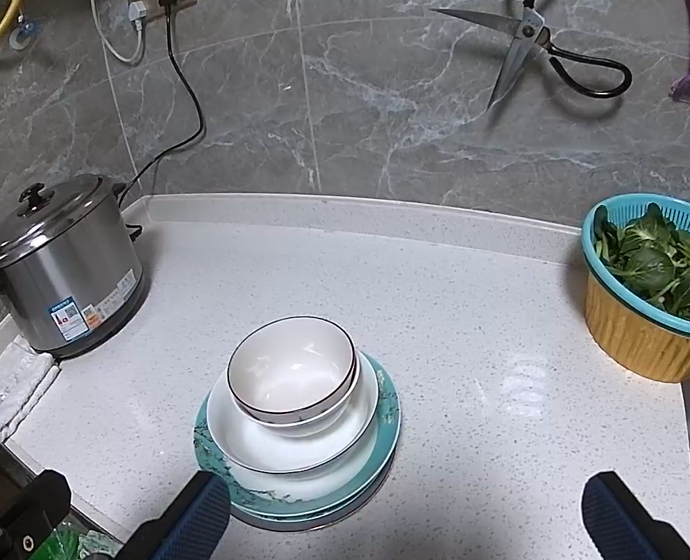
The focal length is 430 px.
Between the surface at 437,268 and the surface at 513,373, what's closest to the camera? The surface at 513,373
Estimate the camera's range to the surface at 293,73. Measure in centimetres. 76.0 centimetres
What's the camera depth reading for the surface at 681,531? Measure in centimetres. 31.5 centimetres
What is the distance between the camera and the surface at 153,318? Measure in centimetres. 76.5 centimetres
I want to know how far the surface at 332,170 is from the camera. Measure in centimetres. 85.5 centimetres
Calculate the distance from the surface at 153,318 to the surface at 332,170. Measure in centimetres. 44.9 centimetres
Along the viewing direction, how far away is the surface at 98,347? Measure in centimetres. 72.6 centimetres
